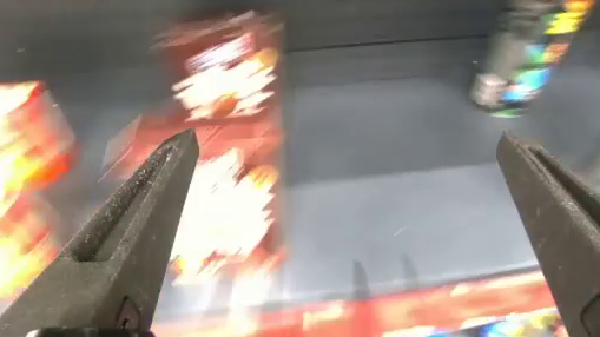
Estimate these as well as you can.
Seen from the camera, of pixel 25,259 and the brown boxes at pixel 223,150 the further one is pixel 25,259.
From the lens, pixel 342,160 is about 0.407 m away.
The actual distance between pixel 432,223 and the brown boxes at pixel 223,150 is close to 0.222 m.
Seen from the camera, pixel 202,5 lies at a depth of 0.448 m.
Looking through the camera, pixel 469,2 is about 0.477 m away.
